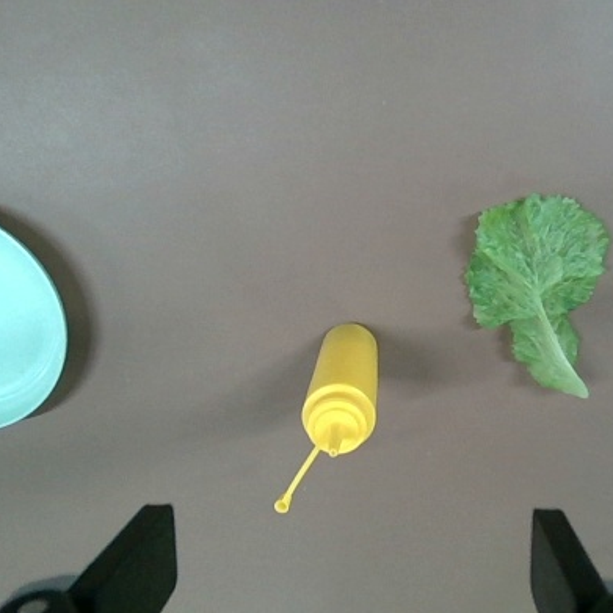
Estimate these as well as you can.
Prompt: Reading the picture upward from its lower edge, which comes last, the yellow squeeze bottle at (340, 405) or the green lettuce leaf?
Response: The green lettuce leaf.

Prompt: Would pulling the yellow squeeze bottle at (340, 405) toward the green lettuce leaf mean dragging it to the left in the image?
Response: No.

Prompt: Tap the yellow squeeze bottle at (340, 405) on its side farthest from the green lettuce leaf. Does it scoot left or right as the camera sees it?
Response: Right.

